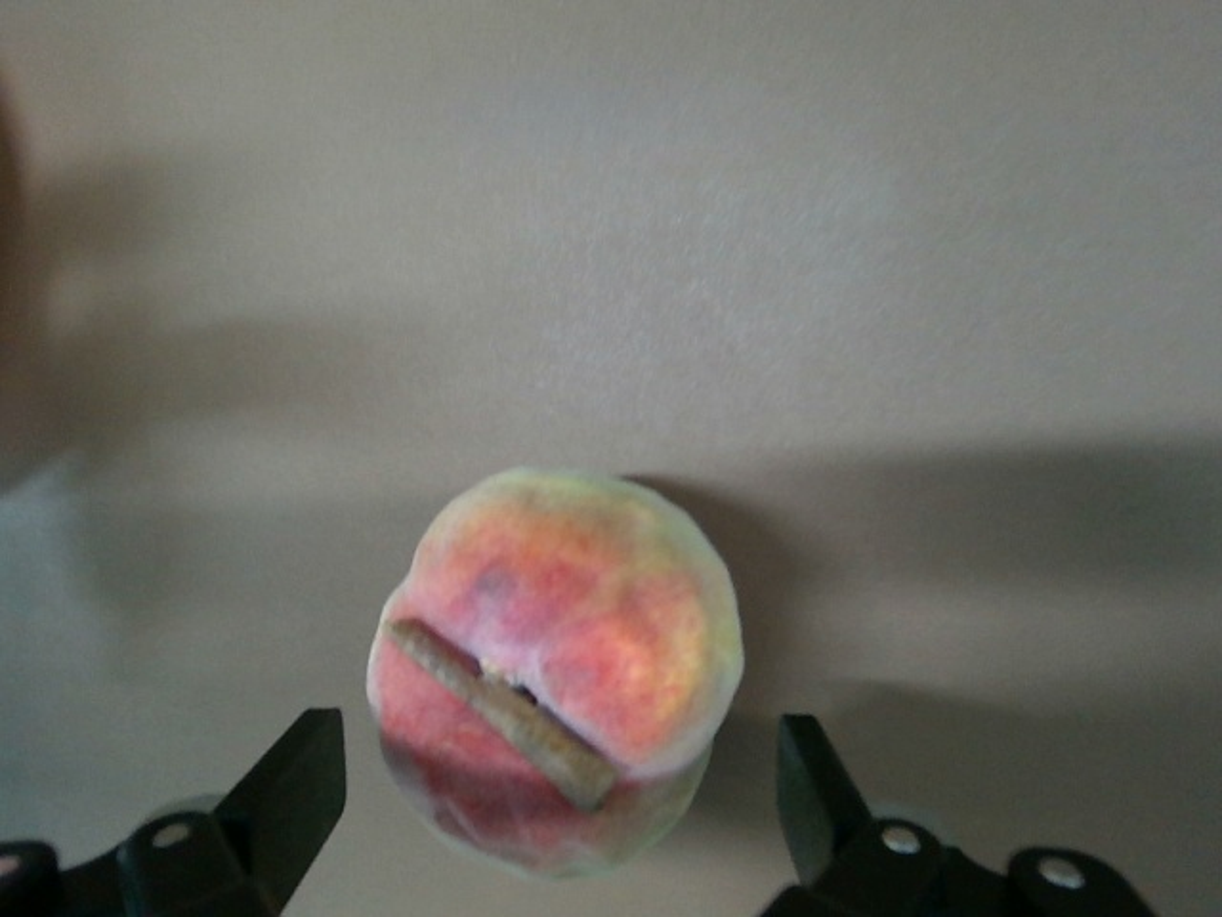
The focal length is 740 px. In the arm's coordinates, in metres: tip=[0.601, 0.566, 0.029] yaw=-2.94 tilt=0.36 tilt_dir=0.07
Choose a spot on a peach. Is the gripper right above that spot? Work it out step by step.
Peach: pixel (558, 654)
Where the gripper would land: (567, 730)
Error right in the image ≈ 0.010 m
Error up in the image ≈ 0.027 m
Image right, in the arm's axes = (cos(yaw), sin(yaw)) = (cos(-2.94), sin(-2.94)) = (-0.980, -0.200)
Image up, in the arm's axes = (-sin(yaw), cos(yaw)) = (0.200, -0.980)
Move = error right · image right + error up · image up = 0.010 · (-0.980, -0.200) + 0.027 · (0.200, -0.980) = (-0.004, -0.028) m
Target = tip + move = (0.601, 0.566) + (-0.004, -0.028) = (0.597, 0.538) m
Distance to move = √((-0.004)² + (-0.028)²) = 0.028 m
Lined up (within 0.02 m)? 0.028 ≥ 0.02, so no
